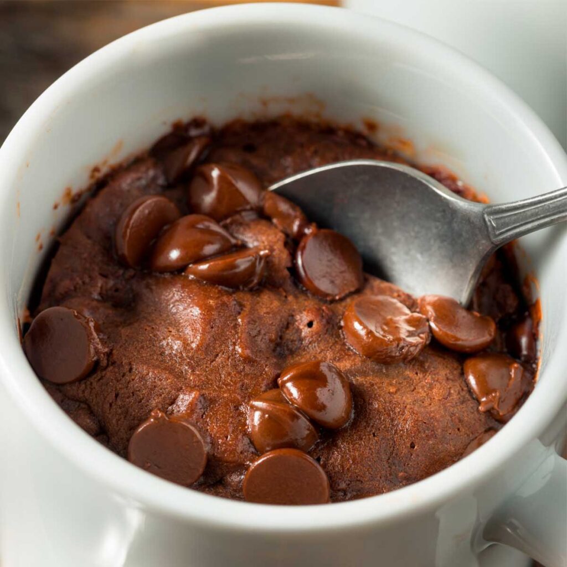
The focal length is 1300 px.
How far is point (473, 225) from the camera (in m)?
0.204
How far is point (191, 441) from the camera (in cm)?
17.9
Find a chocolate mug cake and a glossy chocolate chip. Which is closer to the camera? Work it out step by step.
Chocolate mug cake: pixel (265, 328), depth ~ 19.5 cm
Glossy chocolate chip: pixel (285, 479), depth ~ 17.4 cm
Compare the depths: 17.4 < 19.5
Answer: glossy chocolate chip
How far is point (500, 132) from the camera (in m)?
0.206
